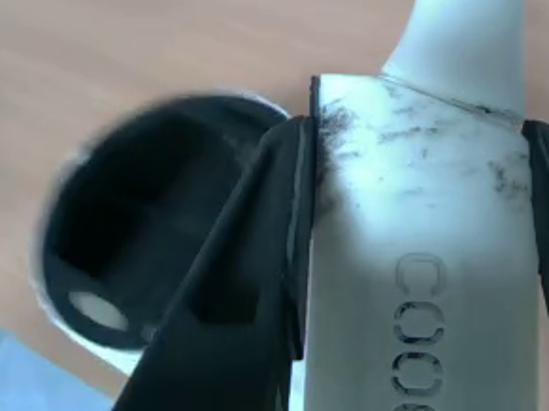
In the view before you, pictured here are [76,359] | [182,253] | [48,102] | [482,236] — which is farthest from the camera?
[48,102]

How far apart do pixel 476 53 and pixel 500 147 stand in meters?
0.020

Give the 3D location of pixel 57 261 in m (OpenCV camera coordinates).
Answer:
(-0.105, 0.026, 0.328)

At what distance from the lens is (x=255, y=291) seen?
0.091 m

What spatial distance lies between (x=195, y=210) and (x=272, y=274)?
0.239 m

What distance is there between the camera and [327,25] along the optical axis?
2.220 ft

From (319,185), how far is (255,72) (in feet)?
1.845

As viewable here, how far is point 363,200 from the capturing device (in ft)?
0.374

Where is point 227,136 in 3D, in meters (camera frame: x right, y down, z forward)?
(-0.024, -0.038, 0.342)

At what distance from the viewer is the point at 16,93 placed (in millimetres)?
746

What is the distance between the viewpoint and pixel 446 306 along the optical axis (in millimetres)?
109

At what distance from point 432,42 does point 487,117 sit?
1.9 cm

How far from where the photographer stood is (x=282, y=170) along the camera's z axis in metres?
0.112

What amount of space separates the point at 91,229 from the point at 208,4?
0.482 meters

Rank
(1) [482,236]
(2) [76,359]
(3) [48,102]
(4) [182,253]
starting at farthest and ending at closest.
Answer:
1. (3) [48,102]
2. (2) [76,359]
3. (4) [182,253]
4. (1) [482,236]

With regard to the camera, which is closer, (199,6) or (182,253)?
(182,253)

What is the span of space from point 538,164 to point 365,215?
1.33 inches

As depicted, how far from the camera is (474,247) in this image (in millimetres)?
110

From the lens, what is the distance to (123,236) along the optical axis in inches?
12.95

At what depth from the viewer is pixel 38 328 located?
1.809ft

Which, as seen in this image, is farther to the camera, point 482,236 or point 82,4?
point 82,4

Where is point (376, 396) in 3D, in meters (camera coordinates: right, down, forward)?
(0.018, 0.034, 0.110)

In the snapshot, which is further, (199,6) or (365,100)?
(199,6)
